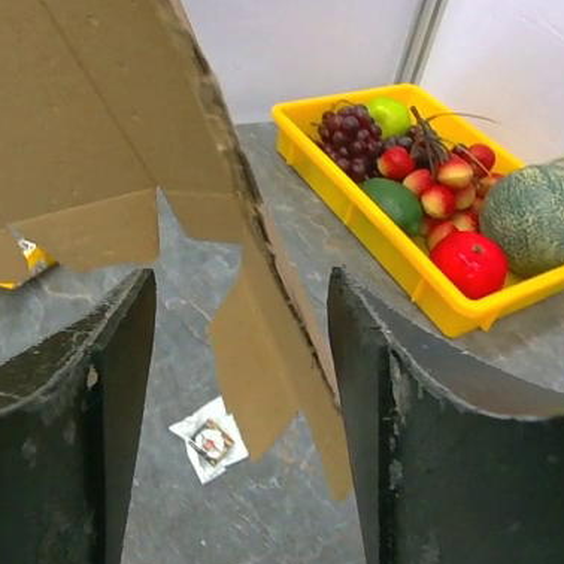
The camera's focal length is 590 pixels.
Operator: Is the small white packet seen at (209, 433) located at the right of the gripper, in this picture? Write 1 for yes and 0 for no.
Robot: 0
Operator: Would the gripper still be short of the small white packet seen at (209, 433) after advancing 10 cm in the direction it points? Write 1 for yes and 0 for no.
Robot: 0
